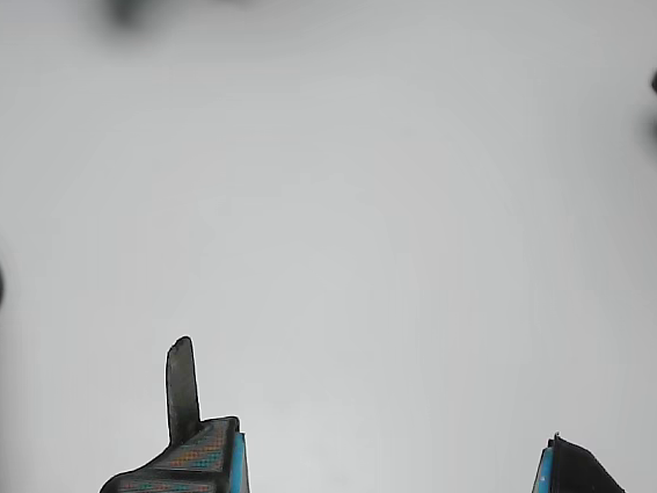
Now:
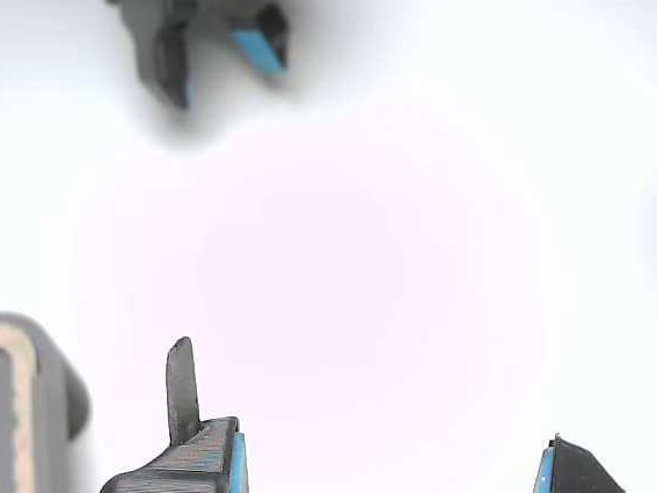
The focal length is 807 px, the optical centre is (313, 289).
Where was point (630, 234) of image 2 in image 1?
[588, 149]
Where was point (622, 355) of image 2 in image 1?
[579, 266]
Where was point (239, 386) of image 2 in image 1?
[158, 273]
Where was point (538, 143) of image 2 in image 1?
[490, 56]
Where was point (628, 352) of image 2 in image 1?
[585, 263]
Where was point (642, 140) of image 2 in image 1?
[601, 64]
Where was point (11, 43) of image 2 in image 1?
out of view
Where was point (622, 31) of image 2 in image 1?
out of view
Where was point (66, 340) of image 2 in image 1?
out of view
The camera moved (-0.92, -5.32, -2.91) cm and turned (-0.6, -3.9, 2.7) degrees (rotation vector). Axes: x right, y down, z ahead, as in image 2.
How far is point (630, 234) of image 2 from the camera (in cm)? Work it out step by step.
Match in image 1: (588, 149)
Lens distortion: too large to triangulate
Depth by eye ≈ 40.1 cm
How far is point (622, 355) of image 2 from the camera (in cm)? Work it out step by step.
Match in image 1: (579, 266)
Lens distortion: too large to triangulate
Depth by eye ≈ 37.1 cm
